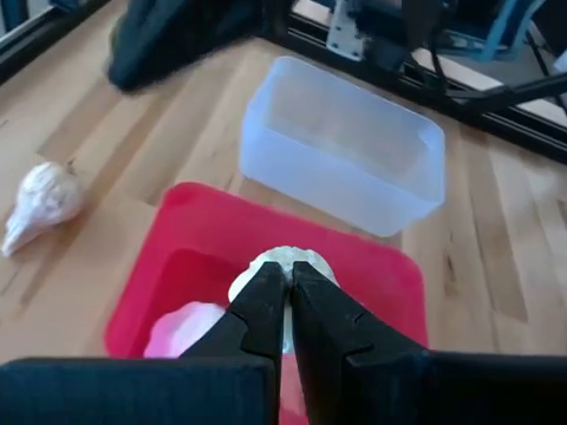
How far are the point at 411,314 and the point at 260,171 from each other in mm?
175

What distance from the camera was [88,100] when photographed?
14.00 inches

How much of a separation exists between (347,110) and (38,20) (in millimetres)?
340

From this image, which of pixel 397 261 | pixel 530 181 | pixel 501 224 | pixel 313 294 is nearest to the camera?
pixel 313 294

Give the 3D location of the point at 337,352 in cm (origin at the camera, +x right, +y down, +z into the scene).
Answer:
(0.8, 2.2, 6.1)

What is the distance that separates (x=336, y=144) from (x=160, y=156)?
197 millimetres

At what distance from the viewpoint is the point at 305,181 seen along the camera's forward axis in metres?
0.348

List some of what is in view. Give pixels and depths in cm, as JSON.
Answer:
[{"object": "loose bulb", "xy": [41, 203], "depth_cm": 24.6}, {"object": "pink bin", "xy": [150, 289], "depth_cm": 26.9}]

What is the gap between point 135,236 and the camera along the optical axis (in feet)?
0.948

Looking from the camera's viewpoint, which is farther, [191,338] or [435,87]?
[435,87]

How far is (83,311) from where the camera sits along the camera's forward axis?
0.244 meters

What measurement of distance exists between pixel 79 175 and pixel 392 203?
26.6cm

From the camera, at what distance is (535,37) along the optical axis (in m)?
3.440

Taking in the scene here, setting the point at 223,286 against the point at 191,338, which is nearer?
the point at 191,338

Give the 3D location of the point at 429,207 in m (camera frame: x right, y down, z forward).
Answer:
(0.121, -0.004, 0.330)

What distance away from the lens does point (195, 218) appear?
27.6cm

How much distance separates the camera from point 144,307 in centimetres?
26.0

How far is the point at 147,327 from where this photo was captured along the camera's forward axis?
0.829 ft
